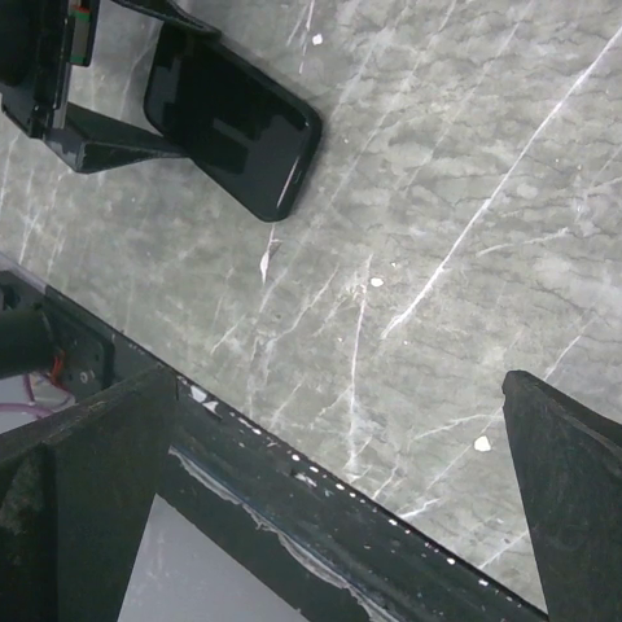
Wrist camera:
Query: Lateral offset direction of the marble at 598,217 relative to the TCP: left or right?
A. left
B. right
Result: B. right
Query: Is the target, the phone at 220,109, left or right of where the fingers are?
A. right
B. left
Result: B. left
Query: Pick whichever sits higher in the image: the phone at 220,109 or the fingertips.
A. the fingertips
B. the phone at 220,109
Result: B. the phone at 220,109
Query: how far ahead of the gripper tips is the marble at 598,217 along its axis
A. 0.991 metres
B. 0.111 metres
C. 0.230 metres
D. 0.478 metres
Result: B. 0.111 metres
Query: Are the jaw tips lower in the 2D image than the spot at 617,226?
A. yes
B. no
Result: A. yes
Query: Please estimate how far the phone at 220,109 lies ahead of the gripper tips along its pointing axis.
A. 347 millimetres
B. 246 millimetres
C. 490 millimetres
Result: B. 246 millimetres
